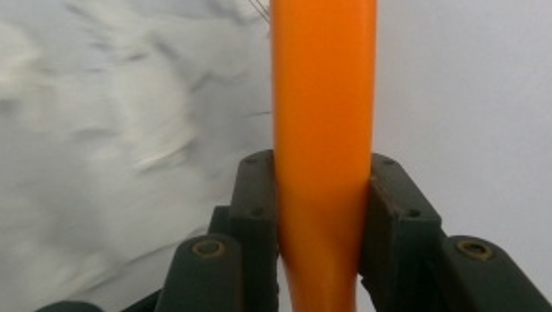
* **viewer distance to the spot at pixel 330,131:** 0.085 meters.
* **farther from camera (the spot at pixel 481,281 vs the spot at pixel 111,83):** The spot at pixel 111,83.
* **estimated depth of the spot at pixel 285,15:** 0.081 meters.
